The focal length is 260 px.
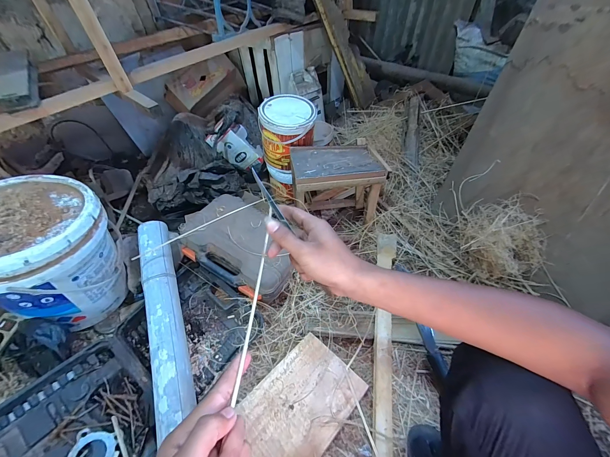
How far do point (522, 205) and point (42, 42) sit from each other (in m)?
1.67

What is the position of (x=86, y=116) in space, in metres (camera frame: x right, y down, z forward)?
(-0.935, -0.479, 1.131)

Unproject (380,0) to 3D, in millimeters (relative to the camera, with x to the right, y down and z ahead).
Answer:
(459, -1383, 1602)

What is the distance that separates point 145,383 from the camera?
631 mm

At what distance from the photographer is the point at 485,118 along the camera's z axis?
0.72m

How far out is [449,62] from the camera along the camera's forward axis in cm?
145.1

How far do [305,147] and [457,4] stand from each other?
1239mm

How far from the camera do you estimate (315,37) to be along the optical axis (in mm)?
1216

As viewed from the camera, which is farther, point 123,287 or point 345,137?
point 345,137

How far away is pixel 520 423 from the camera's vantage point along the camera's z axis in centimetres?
26.6

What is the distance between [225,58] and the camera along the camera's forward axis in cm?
123.8

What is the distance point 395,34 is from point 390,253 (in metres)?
1.57

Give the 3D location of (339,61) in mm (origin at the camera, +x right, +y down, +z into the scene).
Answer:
(160, -770, 1214)

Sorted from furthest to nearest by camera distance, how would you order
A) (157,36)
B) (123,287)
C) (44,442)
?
(157,36), (123,287), (44,442)

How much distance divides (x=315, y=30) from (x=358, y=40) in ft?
2.31

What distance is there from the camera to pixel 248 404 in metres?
0.59

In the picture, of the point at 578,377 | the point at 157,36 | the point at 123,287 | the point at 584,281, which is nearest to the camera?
the point at 578,377

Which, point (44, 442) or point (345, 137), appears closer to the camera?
point (44, 442)

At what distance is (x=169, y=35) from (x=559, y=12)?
4.048ft

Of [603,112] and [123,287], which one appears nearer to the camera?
[603,112]

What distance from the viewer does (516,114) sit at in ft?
2.20

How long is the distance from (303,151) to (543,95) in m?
0.61

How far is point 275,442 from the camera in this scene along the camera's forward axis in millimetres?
544
